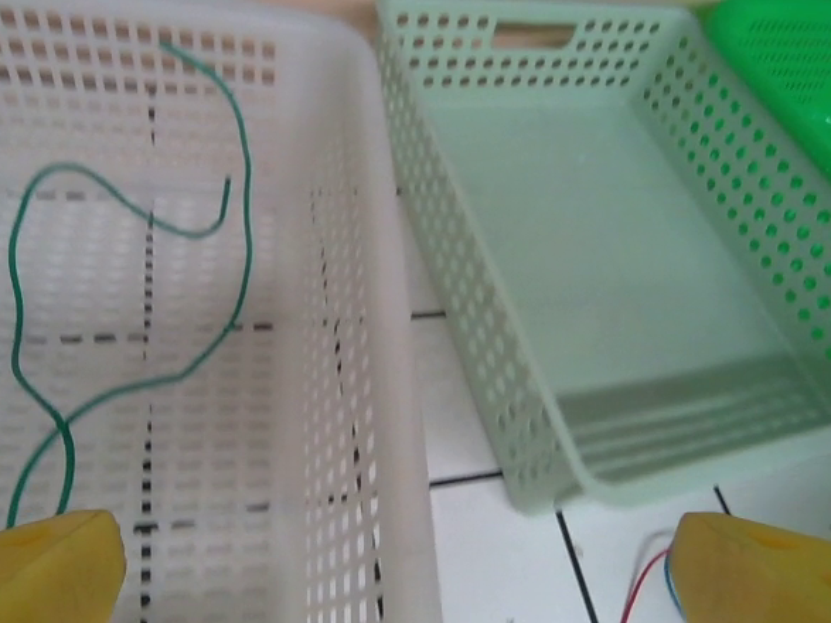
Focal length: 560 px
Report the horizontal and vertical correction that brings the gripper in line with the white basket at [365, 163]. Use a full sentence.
Before approaching the white basket at [365, 163], the arm must first move 1.3 cm left and 3.0 cm up.
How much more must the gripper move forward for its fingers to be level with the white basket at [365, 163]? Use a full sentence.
Along where the gripper points, the separation between its tips and the white basket at [365, 163] is 18.4 cm.
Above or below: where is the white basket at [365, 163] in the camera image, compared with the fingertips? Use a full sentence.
In the camera image, the white basket at [365, 163] is above the fingertips.
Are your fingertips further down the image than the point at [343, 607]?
No.
